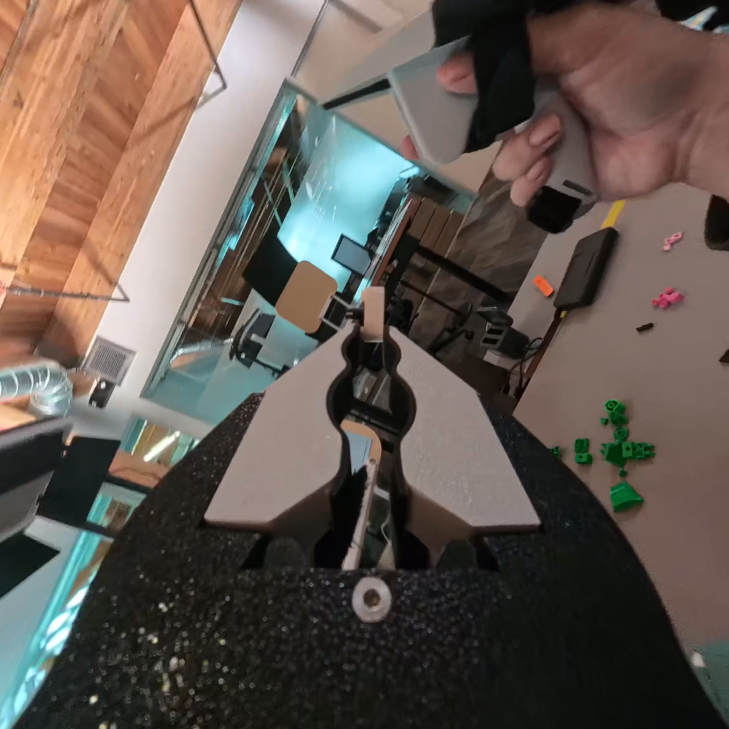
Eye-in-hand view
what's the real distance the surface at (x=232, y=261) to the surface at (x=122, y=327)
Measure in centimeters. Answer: roughly 136.9 centimeters
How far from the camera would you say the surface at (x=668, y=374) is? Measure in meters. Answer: roughly 0.353 meters
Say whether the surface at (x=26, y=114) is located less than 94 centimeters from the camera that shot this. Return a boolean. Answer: false
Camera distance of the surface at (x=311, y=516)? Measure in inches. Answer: roughly 2.7 inches
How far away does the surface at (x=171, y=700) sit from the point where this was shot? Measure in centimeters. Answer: roughly 4.1 centimeters
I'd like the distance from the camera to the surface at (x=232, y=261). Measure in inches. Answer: roughly 158.7 inches
